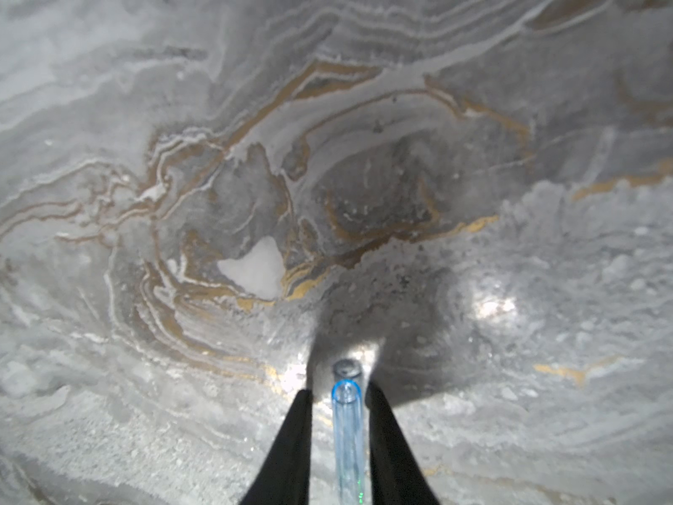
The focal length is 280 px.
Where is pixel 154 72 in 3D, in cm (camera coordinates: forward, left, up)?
(7.2, 4.6, 4.3)

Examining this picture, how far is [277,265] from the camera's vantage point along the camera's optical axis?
85 millimetres

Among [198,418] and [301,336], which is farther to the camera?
[198,418]

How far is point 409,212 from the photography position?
7.3 cm

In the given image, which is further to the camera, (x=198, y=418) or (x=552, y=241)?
(x=198, y=418)

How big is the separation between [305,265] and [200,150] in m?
0.041

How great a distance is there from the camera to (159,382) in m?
0.110

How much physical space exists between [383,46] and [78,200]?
0.098m

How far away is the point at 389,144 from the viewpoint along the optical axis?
69mm

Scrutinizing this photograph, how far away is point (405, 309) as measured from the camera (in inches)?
3.27

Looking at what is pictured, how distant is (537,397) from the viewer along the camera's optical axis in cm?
8.5

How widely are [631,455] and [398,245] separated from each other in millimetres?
98

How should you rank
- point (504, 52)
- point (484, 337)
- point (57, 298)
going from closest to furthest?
point (504, 52)
point (484, 337)
point (57, 298)

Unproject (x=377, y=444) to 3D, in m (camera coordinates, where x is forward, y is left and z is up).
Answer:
(0.071, -0.010, -0.044)

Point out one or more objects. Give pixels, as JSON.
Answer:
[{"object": "clear blue cap", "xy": [348, 437]}]

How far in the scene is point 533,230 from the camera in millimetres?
70

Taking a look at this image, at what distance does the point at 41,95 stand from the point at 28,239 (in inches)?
1.81

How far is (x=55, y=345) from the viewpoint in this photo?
113 mm
